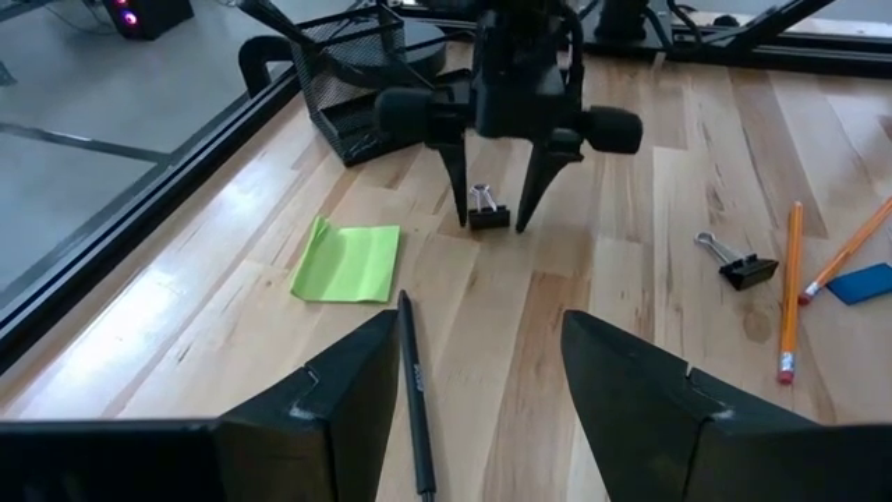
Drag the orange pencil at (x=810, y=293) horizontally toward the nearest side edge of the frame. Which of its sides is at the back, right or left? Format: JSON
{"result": "left"}
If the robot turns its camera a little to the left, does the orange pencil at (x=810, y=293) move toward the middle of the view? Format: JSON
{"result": "no"}
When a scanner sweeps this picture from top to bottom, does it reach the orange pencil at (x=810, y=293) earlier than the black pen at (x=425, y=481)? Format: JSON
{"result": "yes"}
